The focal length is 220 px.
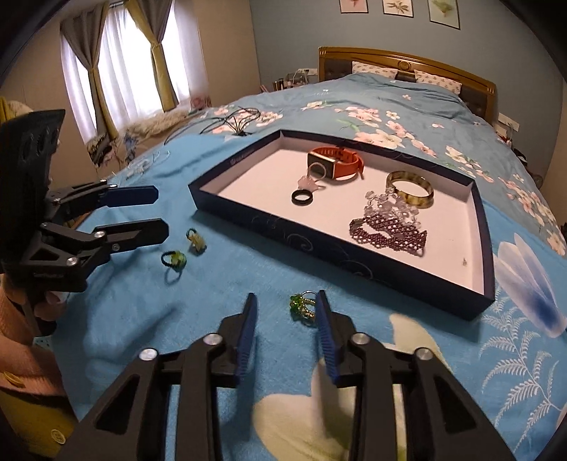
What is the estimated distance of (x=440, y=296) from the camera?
0.121m

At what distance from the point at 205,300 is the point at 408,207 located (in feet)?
0.682

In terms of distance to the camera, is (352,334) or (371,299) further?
(371,299)

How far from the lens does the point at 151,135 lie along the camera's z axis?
1619 mm

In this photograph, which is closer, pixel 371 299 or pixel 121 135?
pixel 371 299

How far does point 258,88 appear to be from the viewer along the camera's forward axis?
237.6 cm

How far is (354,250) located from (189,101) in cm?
291.3

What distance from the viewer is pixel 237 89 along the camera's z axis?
7.070 feet

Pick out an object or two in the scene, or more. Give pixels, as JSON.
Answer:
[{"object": "green beaded ring", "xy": [301, 307]}]

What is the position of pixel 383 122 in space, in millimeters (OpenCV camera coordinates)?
(342, -427, 611)

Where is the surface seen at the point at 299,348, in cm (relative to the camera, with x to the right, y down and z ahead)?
(0.9, 6.5, 12.7)

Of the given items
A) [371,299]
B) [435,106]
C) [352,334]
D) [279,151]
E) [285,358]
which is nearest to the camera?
[352,334]

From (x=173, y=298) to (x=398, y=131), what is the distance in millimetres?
774

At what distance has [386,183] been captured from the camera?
231 mm

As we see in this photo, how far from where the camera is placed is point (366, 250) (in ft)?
0.447

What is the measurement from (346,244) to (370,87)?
1.747m

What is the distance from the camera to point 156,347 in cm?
13.0

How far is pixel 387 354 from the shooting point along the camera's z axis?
67 millimetres
